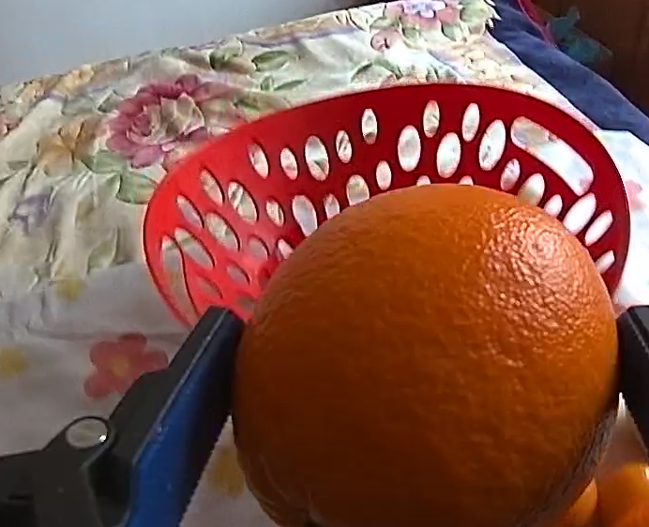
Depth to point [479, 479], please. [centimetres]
7.7 centimeters

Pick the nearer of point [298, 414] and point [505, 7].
Point [298, 414]

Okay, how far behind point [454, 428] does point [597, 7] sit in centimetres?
143.2 centimeters

